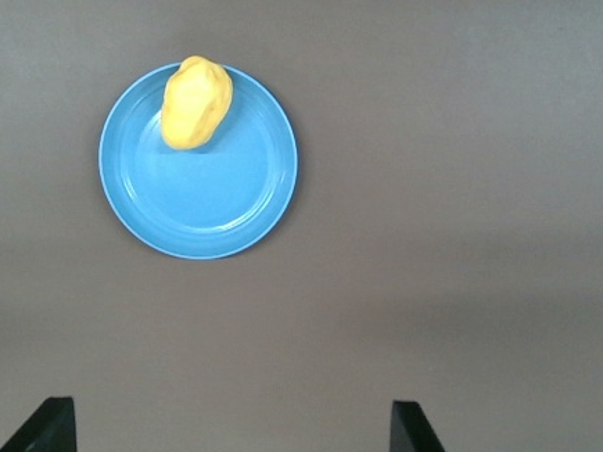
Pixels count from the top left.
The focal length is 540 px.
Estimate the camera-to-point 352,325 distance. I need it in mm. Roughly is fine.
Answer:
596mm.
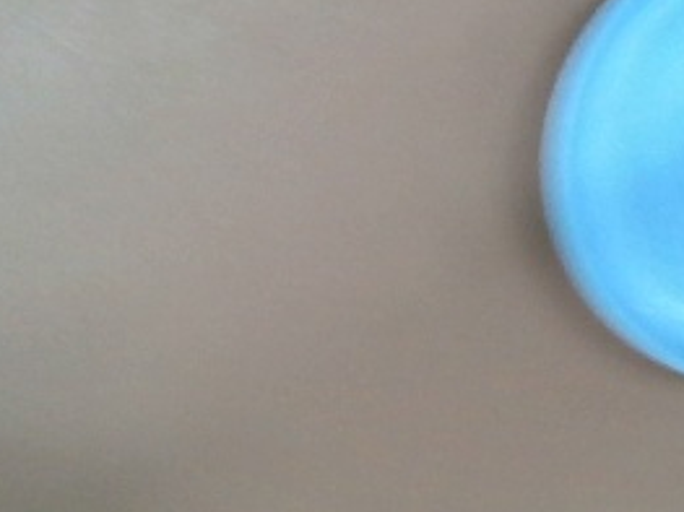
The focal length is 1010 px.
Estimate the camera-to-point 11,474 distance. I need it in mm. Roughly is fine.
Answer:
515mm.
